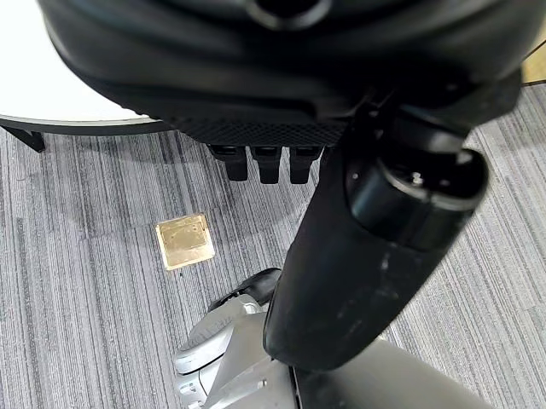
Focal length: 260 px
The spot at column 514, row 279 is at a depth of 0.713 metres.
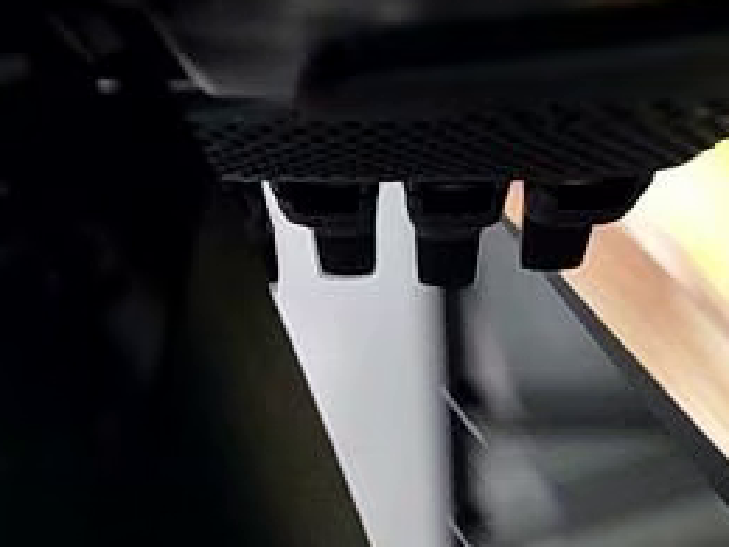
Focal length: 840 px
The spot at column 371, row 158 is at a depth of 0.077 metres.
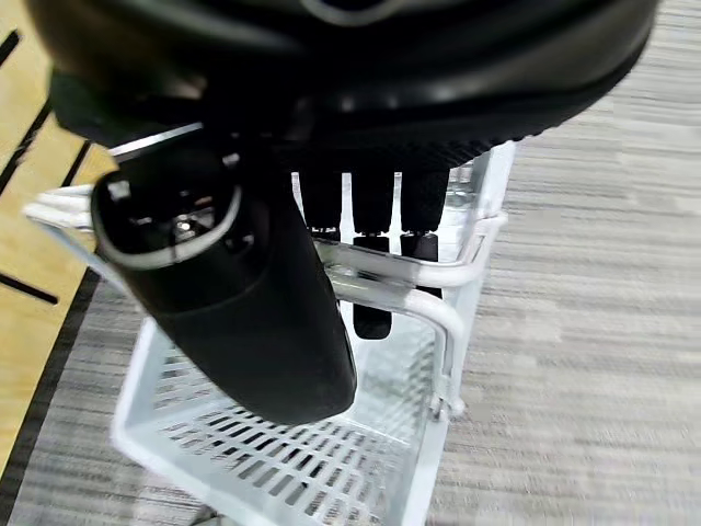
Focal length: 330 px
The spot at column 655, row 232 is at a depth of 0.680 metres.
